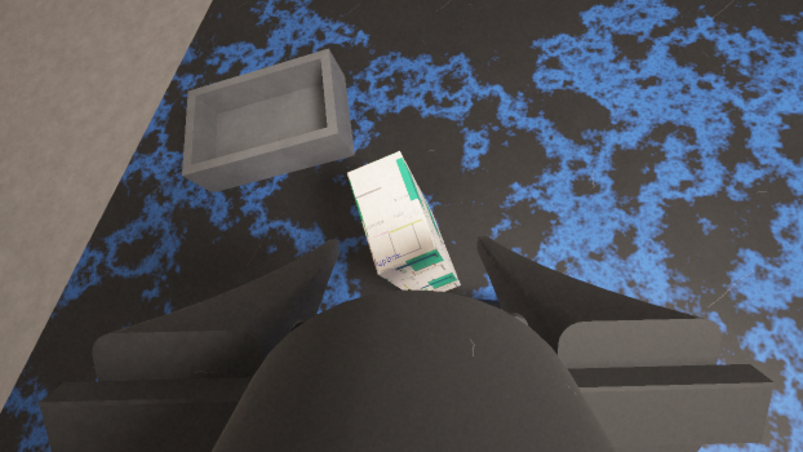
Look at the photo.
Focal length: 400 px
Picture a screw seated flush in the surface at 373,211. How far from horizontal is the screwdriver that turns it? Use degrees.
~90°.
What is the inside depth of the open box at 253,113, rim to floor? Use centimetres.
~3.0 cm.
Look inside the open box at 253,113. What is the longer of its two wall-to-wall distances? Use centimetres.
~12.3 cm.
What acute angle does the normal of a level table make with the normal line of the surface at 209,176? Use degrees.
~89°.
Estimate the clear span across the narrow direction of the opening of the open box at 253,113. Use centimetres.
~7.2 cm.
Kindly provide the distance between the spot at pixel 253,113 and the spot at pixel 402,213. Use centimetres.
~24.8 cm.
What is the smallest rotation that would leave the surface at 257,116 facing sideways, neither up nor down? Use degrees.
~90°.
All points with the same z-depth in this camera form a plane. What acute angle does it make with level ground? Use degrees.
~22°.
